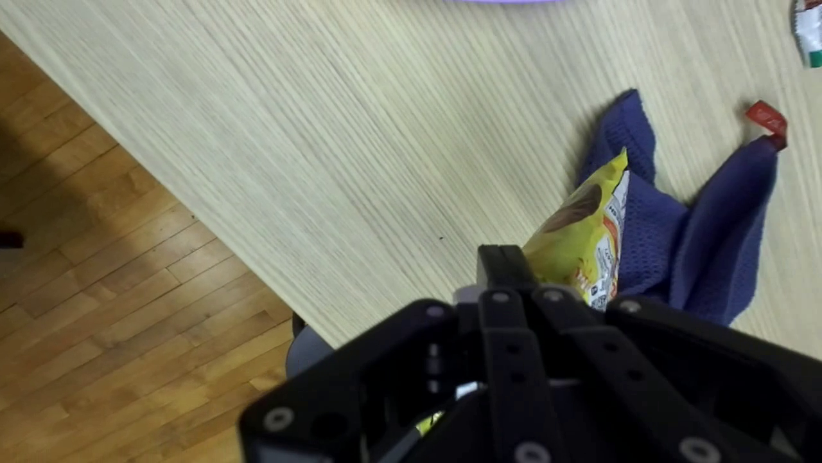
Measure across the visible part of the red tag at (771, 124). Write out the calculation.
True size ≈ 3.3 cm
Edge pixels: (753, 104), (786, 139)
Size in the image = √((786 − 753)² + (139 − 104)²) = 48 px
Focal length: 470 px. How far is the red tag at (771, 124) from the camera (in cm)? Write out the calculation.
Distance from the camera = focal length × true size / size in the image = 470 × 3.3 / 48 = 32.3 cm
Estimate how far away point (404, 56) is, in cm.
30.6
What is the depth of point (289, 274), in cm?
37.2
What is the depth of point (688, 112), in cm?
33.5
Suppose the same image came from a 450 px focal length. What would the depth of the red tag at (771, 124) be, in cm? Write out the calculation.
Distance from the camera = focal length × true size / size in the image = 450 × 3.3 / 48 = 30.9 cm
